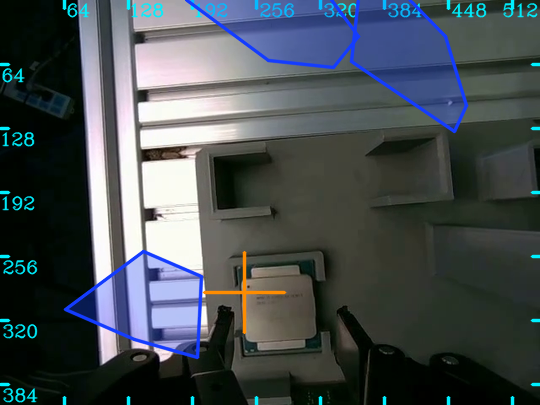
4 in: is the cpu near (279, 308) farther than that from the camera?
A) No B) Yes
B

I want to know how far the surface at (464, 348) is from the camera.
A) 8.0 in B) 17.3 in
A

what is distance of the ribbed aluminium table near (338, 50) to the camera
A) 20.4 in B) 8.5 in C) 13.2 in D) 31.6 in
B

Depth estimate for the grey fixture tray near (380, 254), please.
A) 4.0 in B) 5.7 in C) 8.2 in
C

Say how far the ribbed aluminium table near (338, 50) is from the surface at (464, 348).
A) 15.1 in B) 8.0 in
B

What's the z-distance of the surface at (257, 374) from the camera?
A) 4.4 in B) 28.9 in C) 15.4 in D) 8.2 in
D

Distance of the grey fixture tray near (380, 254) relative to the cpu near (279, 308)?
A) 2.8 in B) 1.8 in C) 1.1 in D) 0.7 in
A

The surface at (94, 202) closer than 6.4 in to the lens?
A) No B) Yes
A

